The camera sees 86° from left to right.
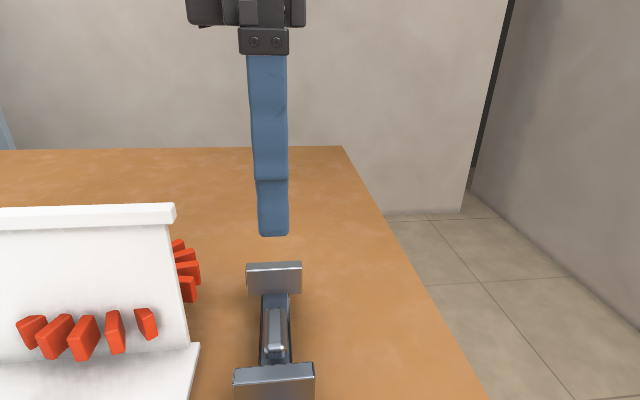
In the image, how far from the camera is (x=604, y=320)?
1.456 m

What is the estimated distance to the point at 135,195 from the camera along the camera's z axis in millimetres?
611

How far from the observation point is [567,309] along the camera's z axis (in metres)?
1.510

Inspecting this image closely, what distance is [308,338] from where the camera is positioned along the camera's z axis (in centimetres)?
33.7

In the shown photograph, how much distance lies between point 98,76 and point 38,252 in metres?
1.804

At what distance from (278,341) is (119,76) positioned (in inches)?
73.19

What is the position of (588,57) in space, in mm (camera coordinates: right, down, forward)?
(1235, -655, 1588)

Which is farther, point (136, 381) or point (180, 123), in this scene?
point (180, 123)

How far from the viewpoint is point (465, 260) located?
181.8 centimetres

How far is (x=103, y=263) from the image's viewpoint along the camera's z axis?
265mm

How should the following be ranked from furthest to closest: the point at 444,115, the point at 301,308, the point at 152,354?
the point at 444,115 > the point at 301,308 > the point at 152,354

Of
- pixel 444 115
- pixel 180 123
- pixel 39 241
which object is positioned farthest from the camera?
pixel 444 115

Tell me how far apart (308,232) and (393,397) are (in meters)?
0.267

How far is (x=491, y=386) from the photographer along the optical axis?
1171 millimetres

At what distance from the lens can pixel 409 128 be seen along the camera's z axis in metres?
2.002

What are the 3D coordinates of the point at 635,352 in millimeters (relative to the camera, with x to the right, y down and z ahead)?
(1198, 579, 1312)

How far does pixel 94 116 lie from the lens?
5.809ft

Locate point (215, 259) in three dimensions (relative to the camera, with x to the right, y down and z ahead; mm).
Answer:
(-136, 77, 448)

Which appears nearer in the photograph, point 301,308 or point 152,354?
point 152,354

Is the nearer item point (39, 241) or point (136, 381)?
point (39, 241)

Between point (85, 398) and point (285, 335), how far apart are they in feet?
0.527

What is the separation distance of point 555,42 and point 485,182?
93.8 cm

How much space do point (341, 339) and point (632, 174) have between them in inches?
65.56
